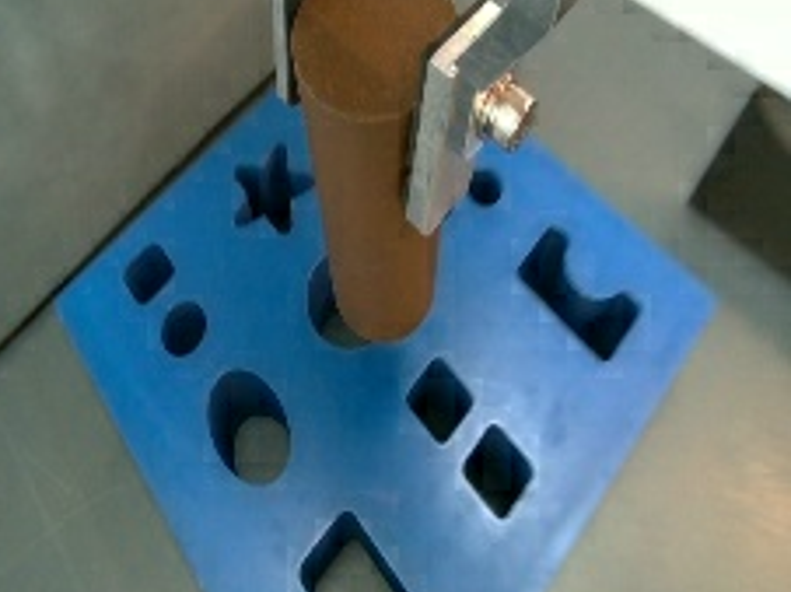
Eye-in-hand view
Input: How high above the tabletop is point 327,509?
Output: Approximately 49 mm
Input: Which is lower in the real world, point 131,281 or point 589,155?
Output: Point 589,155
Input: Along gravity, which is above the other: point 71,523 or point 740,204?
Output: Point 740,204
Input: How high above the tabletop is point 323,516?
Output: Approximately 50 mm
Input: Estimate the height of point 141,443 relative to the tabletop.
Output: Approximately 50 mm
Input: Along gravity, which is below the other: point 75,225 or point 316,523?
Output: Point 75,225
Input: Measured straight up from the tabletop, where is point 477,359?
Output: Approximately 51 mm
